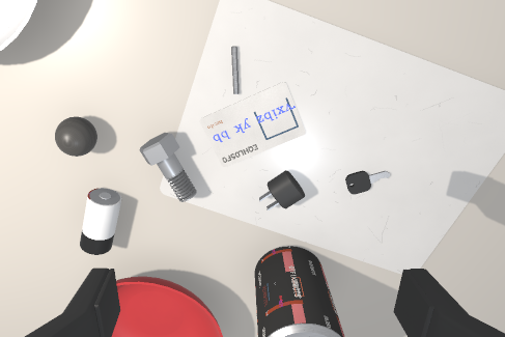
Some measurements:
Do you know how far the fingertips are from the battery, in mm? Number only.
266
What translation of the gripper, in its own frame, lands the fingertips on the can, in mm? Number only. Count right and down and forward as positive.
51, 149, 127
Is the plug left or right of the robot hand?
right
